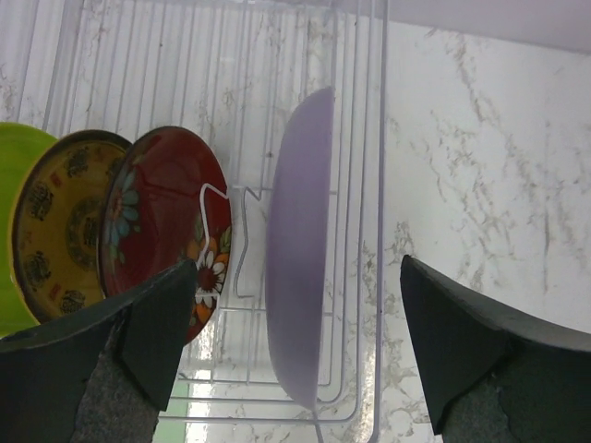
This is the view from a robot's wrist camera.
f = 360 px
Would the part of the lime green plate located at [23, 143] survive a crop that discards the right half of the image? yes
The dark red plate located at [152, 230] lands on which side, left or right, if the image is flipped side-to-side? right
Would pulling the dark red plate located at [152, 230] to the left bring it closer to the centre of the photo? no
